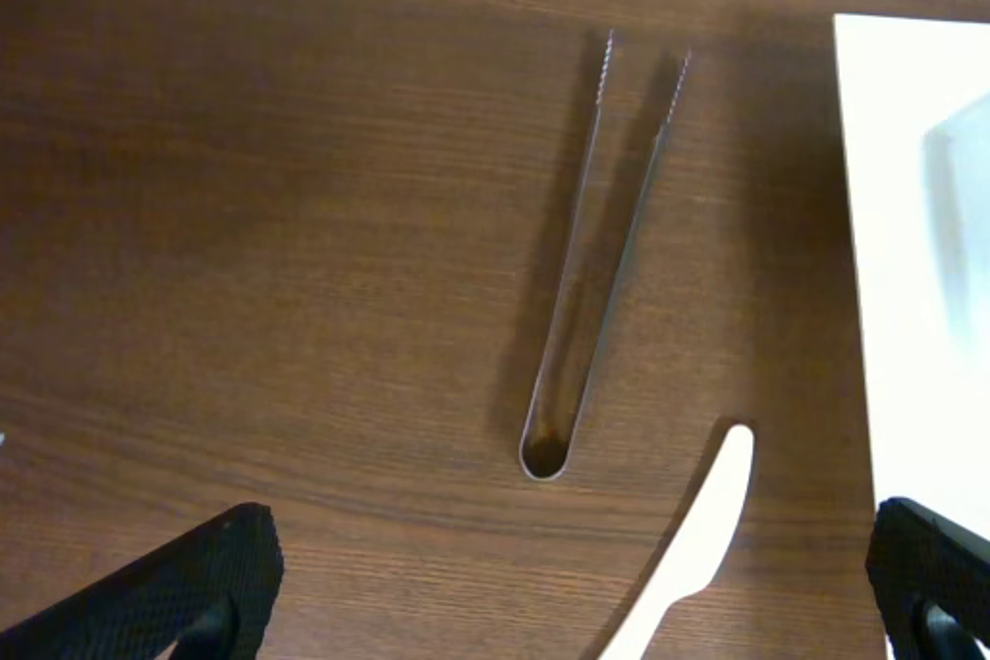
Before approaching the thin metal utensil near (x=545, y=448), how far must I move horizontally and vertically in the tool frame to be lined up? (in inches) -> Left: 0.6 inches, down: 4.2 inches
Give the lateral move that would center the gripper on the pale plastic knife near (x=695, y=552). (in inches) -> Right: 2.0 inches
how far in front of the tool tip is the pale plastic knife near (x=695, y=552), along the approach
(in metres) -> Roughly 0.128 metres
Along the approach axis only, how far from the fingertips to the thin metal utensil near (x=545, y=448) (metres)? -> Roughly 0.157 metres
